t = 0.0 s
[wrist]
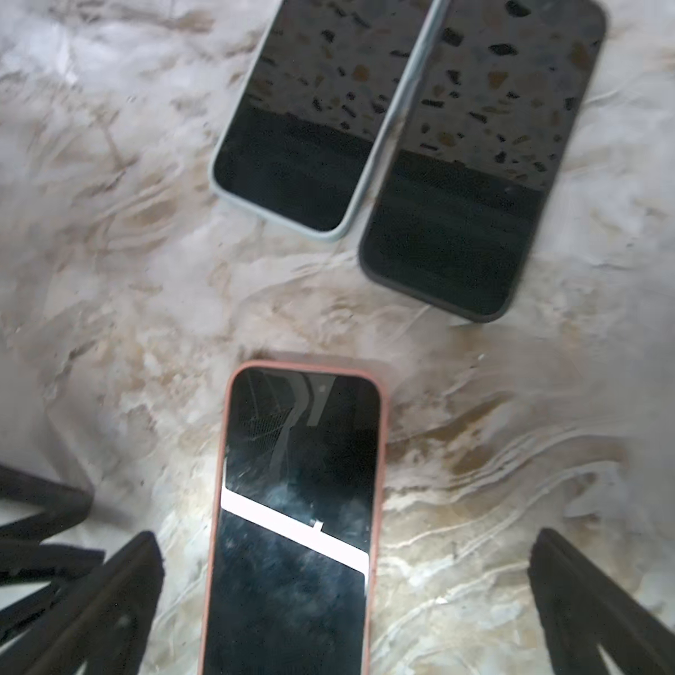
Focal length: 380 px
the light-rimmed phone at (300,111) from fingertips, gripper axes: left 2.0cm, up 9.5cm, forward 14.6cm
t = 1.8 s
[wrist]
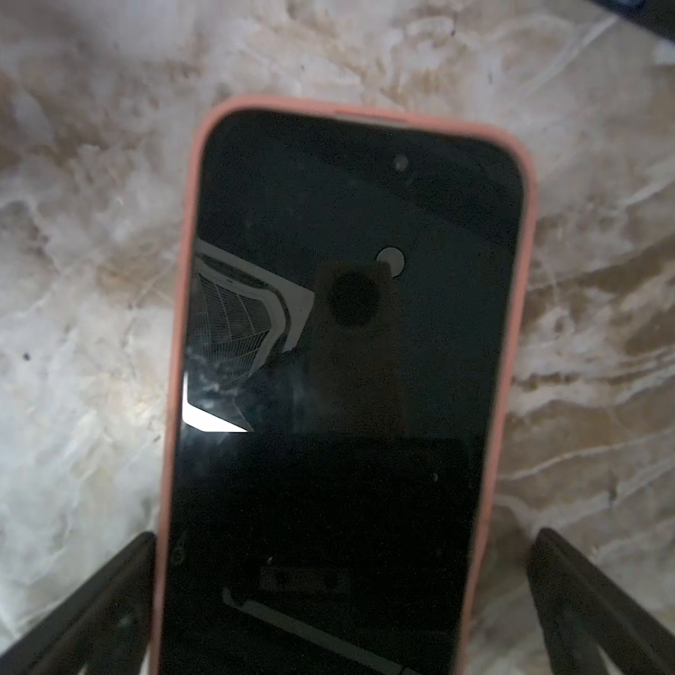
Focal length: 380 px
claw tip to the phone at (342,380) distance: 4.2cm
